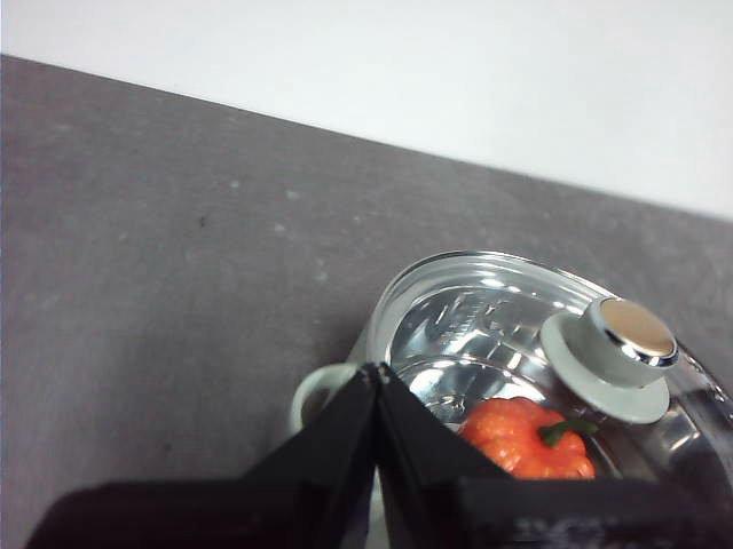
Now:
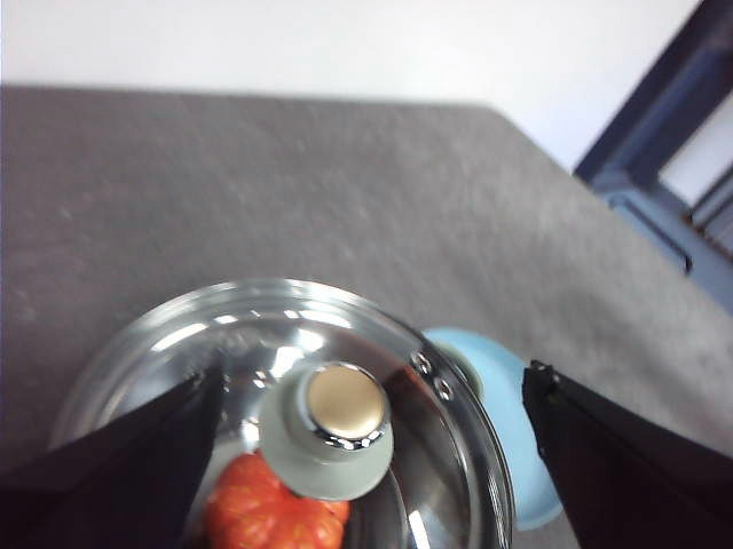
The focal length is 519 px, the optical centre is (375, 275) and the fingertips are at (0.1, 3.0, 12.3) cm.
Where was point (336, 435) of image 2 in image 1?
[628, 344]
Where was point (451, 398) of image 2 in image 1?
[723, 404]
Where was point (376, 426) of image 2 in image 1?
[665, 352]
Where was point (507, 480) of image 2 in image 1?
out of view
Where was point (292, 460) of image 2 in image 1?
[575, 369]
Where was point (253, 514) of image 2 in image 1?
[507, 439]
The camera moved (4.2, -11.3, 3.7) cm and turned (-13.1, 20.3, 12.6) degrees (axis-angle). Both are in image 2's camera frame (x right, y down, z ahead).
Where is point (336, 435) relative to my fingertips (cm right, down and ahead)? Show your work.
Match in image 1: (628, 344)
Lens distortion: small
Corrected for the turn = (628, 344) rotated by (13.1, -20.3, -12.6) degrees = (424, 191)
Disparity in y = 191 - 435 = -244 px
Pixels from centre = 191 - 275 = -84 px
Depth = (focal length * move down - pixels from centre * move ahead) / disparity = (519 * (-11.3) - (-84) * 3.7) / (-244) = (-5864.7 - (-310.8)) / (-244) = -5553.9 / (-244) = 22.8 cm
Right of the camera = (x - centre x) * depth / focal length = (336 - 375) * 22.8 / 519 = -1.7 cm
Down from the camera = (y - centre y) * depth / focal length = (435 - 275) * 22.8 / 519 = 7.0 cm
Offset = (right, down, depth) - fingertips = (-1.7, 7.0, 22.8) - (0.1, 3.0, 12.3) = (-1.8, 4.0, 10.5) cm
Between the fingers? no
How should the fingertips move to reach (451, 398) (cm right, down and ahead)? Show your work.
Match in image 1: (723, 404)
Lens distortion: small
Corrected for the turn = (723, 404) rotated by (13.1, -20.3, -12.6) degrees = (502, 225)
Disparity in y = 225 - 398 = -173 px
Pixels from centre = 225 - 275 = -50 px
Depth = (focal length * move down - pixels from centre * move ahead) / disparity = (519 * (-11.3) - (-50) * 3.7) / (-173) = (-5864.7 - (-185)) / (-173) = -5679.7 / (-173) = 32.8 cm
Right of the camera = (x - centre x) * depth / focal length = (451 - 375) * 32.8 / 519 = 4.8 cm
Down from the camera = (y - centre y) * depth / focal length = (398 - 275) * 32.8 / 519 = 7.8 cm
Offset = (right, down, depth) - fingertips = (4.8, 7.8, 32.8) - (0.1, 3.0, 12.3) = (4.7, 4.8, 20.5) cm
Between the fingers? no
